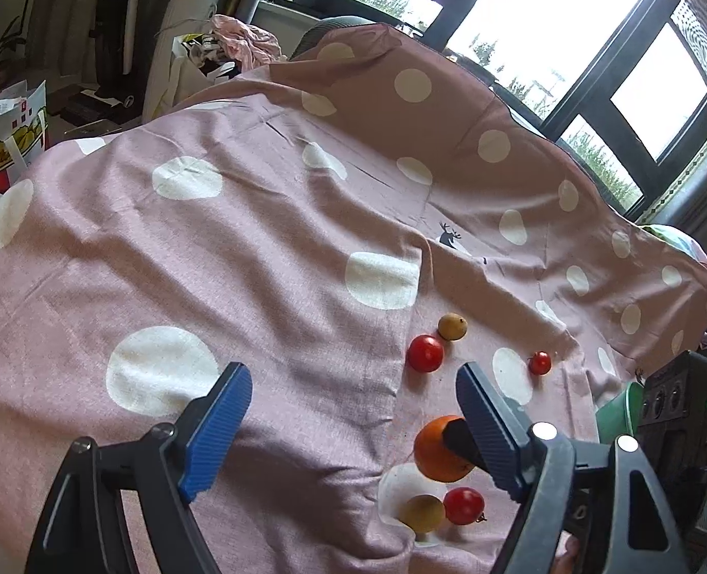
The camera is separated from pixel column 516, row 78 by 95.1 cm.
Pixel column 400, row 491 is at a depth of 17.2 cm.
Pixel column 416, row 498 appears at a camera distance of 16.0 cm.
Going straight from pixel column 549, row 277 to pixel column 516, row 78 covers 99.8 cm.
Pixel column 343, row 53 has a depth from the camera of 44.6 cm.
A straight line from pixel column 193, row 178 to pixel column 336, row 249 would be 14.9 cm long.
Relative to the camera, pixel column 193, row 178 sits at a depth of 24.9 cm.
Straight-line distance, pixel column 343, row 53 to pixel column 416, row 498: 61.6 cm.
